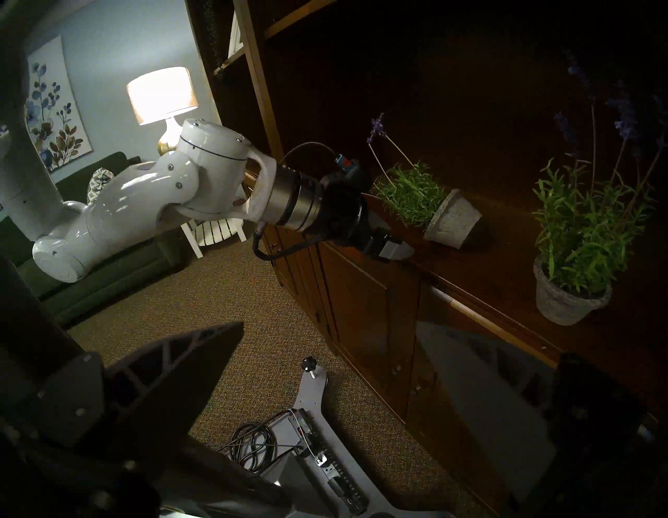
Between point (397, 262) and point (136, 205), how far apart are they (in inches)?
14.80

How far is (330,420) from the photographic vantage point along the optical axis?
918mm

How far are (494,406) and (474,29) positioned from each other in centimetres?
59.3

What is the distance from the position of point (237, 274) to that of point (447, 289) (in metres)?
1.616

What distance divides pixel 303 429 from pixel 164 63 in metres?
2.946

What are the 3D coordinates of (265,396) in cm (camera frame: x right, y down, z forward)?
(-27.4, 59.3, 103.5)

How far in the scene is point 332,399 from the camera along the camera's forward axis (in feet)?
3.227

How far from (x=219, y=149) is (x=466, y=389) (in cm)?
27.0

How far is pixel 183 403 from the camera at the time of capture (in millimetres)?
69

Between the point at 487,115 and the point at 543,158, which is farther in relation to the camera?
the point at 487,115

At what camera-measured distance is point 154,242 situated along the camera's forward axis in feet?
5.640

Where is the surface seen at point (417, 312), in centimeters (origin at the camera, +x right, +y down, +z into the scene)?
(15.3, 9.6, 43.4)

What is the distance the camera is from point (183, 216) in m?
0.273

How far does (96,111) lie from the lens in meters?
1.780

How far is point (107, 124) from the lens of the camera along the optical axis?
188.8 centimetres

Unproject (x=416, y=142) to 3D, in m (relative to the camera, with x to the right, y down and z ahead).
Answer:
(0.225, -0.295, 0.630)

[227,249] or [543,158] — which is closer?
[543,158]

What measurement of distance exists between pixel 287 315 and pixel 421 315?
3.438ft

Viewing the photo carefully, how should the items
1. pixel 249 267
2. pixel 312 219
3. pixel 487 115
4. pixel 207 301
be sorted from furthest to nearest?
pixel 249 267 → pixel 207 301 → pixel 487 115 → pixel 312 219

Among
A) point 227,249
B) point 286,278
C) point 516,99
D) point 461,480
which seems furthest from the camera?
point 227,249

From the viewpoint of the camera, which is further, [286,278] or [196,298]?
[196,298]

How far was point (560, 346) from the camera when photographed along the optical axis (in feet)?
0.819

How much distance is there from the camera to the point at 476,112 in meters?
0.464
